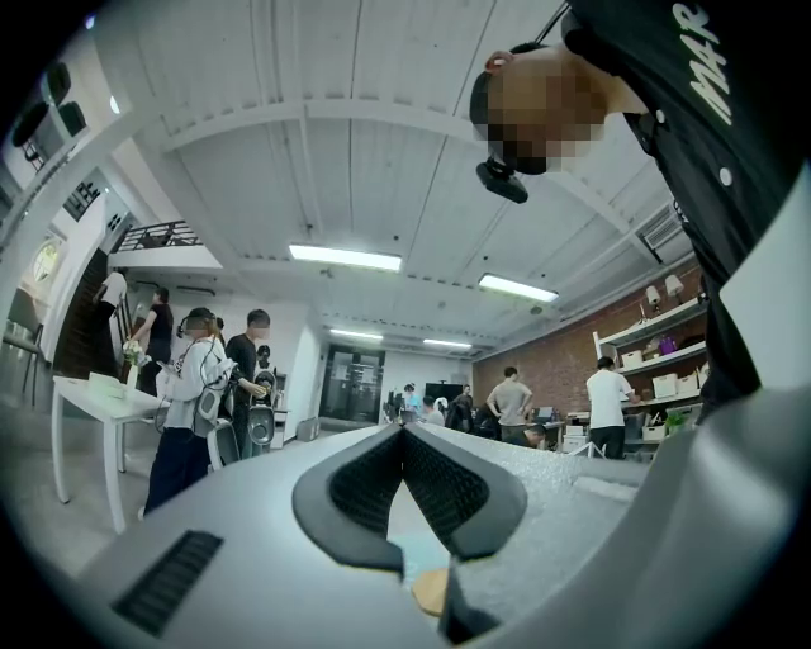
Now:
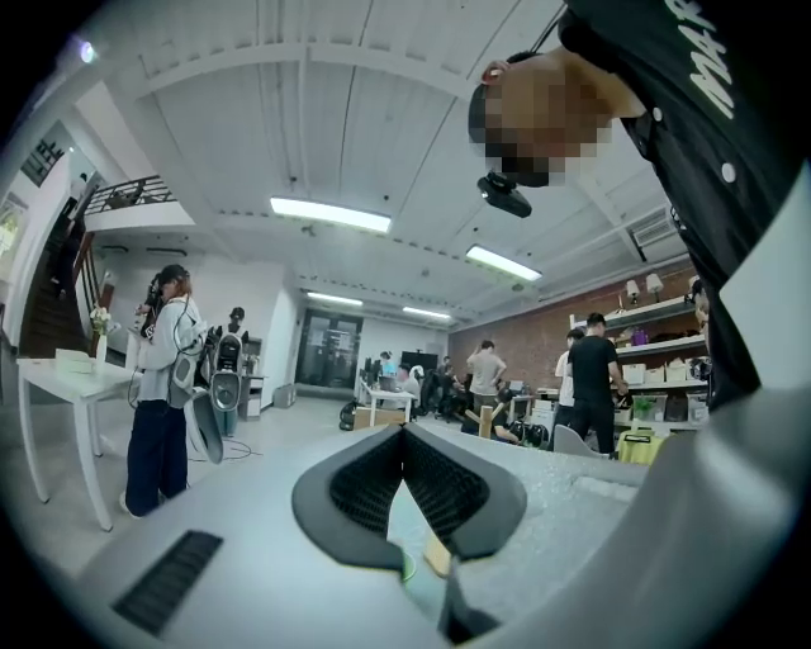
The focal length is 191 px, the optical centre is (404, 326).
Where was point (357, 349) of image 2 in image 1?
[381, 382]
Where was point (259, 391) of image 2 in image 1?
[282, 424]
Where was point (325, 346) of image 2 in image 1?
[348, 380]
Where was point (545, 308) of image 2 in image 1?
[567, 328]
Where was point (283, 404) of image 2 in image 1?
[306, 438]
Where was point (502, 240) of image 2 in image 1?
[513, 265]
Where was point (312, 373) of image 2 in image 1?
[336, 407]
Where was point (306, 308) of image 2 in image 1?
[329, 344]
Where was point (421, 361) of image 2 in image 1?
[445, 393]
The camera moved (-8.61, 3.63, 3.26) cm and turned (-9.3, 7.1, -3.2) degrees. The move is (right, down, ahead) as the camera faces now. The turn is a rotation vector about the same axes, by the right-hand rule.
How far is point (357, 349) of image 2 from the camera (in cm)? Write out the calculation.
Same point in image 1: (381, 382)
Lens distortion: small
Corrected for the turn = (381, 382) rotated by (9.3, -7.1, 3.2) degrees = (355, 348)
Disparity in x = 355 - 357 = -2 px, too small to triangulate
Estimated depth ≈ 566.2 cm
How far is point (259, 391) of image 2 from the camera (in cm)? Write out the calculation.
Same point in image 1: (282, 424)
Lens distortion: too large to triangulate
Estimated depth ≈ 254.8 cm
